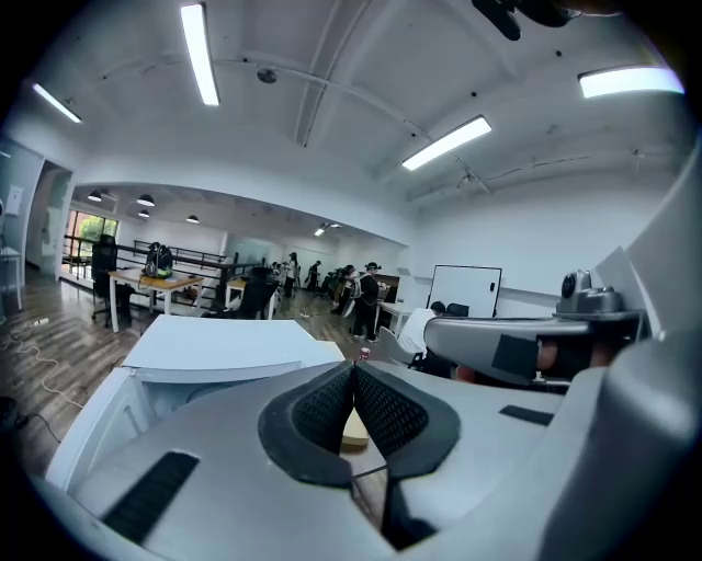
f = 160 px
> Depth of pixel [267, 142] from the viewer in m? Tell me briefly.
Roughly 2.19 metres from the viewpoint.
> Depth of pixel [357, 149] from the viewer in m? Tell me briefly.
Roughly 2.52 metres from the viewpoint.
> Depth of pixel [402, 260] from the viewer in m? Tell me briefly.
Roughly 3.73 metres from the viewpoint.
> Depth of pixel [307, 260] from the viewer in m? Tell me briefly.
Roughly 4.82 metres from the viewpoint.
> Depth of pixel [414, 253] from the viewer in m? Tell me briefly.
Roughly 3.56 metres from the viewpoint.
